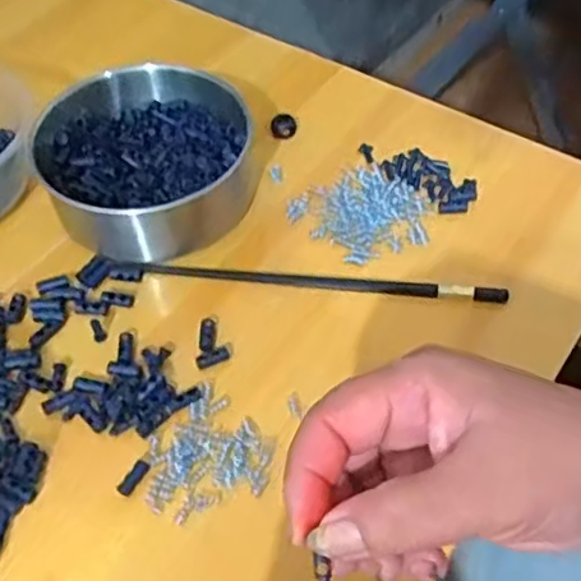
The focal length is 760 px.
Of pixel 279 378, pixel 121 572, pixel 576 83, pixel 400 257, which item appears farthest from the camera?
pixel 576 83

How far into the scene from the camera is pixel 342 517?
23.5 centimetres

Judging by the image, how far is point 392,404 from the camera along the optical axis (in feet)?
0.810

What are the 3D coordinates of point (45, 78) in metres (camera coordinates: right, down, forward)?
(-0.177, -0.153, 0.562)

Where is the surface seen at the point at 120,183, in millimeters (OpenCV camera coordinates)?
(-106, -67, 481)

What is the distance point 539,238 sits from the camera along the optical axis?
0.461m

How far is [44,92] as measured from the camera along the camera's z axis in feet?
1.833

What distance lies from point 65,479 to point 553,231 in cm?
31.5

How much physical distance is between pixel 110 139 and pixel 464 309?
0.250 m

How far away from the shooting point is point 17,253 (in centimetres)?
46.3

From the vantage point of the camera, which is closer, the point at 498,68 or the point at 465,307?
the point at 465,307

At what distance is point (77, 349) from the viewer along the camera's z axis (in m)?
0.421

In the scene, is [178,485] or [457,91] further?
[457,91]

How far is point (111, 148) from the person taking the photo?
19.58 inches

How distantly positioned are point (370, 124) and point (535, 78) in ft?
2.100

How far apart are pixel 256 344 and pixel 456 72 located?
801mm

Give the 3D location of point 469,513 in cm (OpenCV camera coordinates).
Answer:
(5.3, 6.7, 22.3)

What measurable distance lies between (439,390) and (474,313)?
196 millimetres

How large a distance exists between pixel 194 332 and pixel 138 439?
6.9 cm

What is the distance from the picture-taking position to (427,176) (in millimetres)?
495

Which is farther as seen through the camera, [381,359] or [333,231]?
[333,231]

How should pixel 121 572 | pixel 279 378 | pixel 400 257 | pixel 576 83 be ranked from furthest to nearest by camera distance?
pixel 576 83, pixel 400 257, pixel 279 378, pixel 121 572

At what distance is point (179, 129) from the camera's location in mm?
503
